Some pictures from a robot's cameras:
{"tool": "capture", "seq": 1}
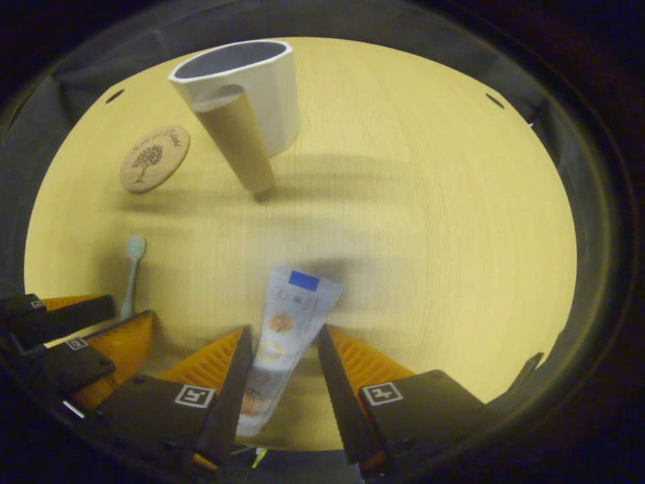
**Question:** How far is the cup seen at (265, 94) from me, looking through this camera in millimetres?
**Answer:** 93

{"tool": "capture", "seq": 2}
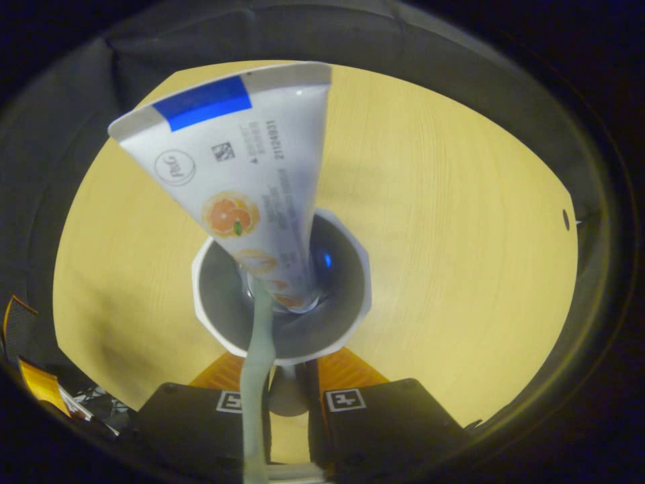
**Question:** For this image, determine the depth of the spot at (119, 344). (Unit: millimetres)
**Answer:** 153

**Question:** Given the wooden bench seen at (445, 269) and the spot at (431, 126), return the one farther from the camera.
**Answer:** spot at (431, 126)

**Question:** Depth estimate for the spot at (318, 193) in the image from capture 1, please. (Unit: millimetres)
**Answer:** 152

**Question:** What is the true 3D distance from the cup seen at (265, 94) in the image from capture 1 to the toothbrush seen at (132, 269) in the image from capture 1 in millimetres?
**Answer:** 182

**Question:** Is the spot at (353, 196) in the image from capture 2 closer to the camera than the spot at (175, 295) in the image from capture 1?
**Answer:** No.

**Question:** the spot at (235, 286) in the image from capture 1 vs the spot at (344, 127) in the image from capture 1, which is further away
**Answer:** spot at (344, 127) in the image from capture 1

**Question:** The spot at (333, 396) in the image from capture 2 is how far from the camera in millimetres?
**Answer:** 64

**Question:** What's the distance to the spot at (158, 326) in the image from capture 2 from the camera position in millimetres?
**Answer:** 167

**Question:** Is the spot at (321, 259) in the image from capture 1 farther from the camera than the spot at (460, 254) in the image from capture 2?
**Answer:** No.

